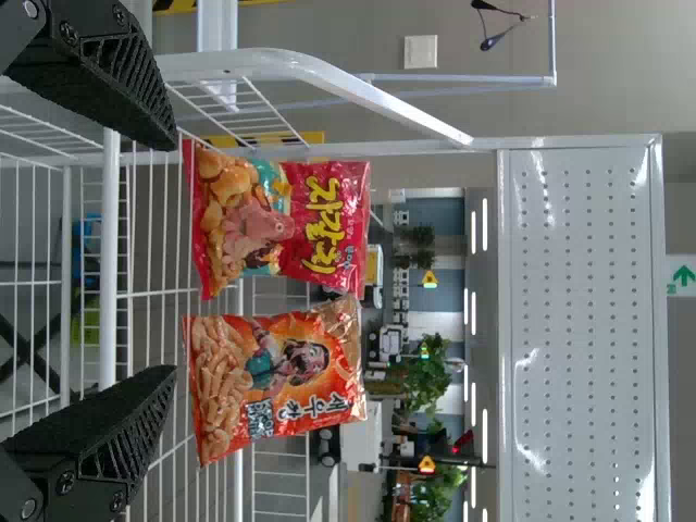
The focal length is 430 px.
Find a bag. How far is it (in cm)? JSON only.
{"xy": [281, 375], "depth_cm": 48.5}
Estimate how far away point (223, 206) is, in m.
0.459
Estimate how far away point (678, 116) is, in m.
1.382
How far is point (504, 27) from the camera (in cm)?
148.7
